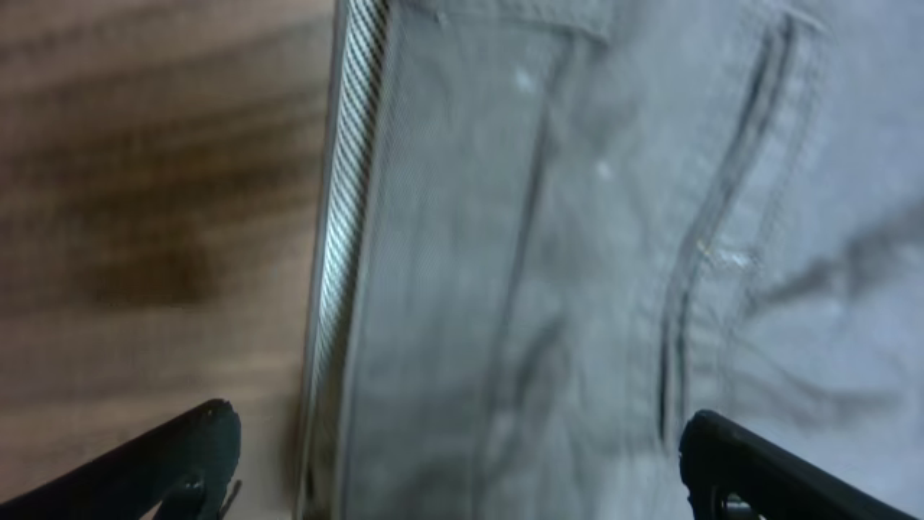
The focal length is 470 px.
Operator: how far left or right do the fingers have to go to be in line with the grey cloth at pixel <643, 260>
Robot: right by 6 cm
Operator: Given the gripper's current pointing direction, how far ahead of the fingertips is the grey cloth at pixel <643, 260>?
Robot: 7 cm
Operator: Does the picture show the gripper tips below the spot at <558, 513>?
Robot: no
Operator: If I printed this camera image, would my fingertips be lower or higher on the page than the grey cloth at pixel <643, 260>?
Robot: lower
